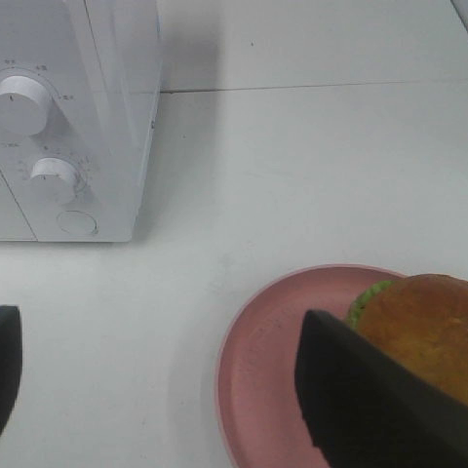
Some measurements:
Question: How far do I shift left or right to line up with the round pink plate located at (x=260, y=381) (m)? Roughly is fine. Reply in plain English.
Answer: The left/right gap between the gripper fingers and the round pink plate located at (x=260, y=381) measures 0.08 m right.

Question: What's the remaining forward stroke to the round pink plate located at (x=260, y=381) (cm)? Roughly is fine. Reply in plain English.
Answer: The round pink plate located at (x=260, y=381) lies ahead of the gripper tips, along the gripper axis, by 20 cm.

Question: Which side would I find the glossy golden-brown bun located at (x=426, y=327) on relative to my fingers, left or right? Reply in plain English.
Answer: For alignment with the glossy golden-brown bun located at (x=426, y=327), the direction of travel is right.

